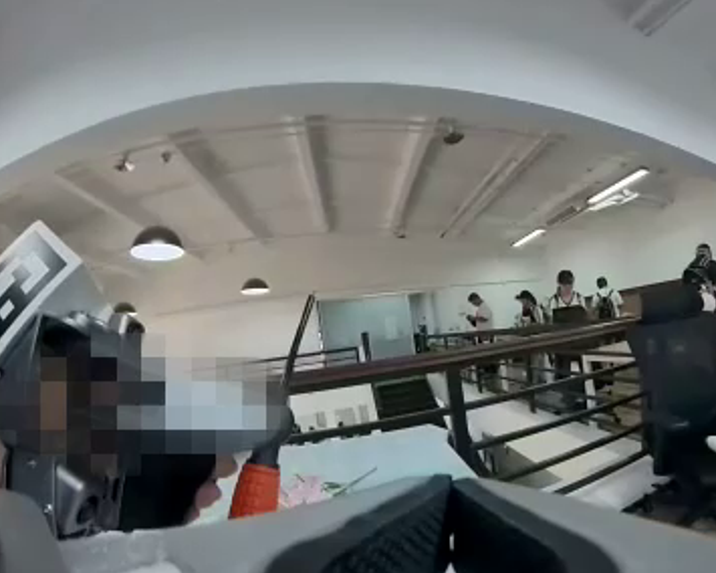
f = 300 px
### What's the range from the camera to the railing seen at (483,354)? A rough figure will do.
112 centimeters.

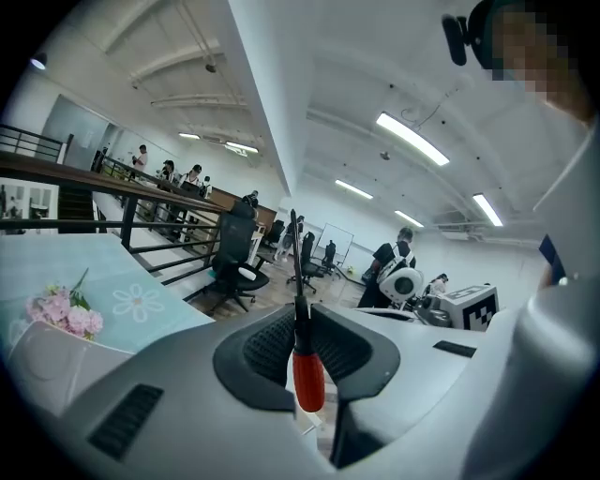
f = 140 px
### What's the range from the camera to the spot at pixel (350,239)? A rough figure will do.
535 centimeters.

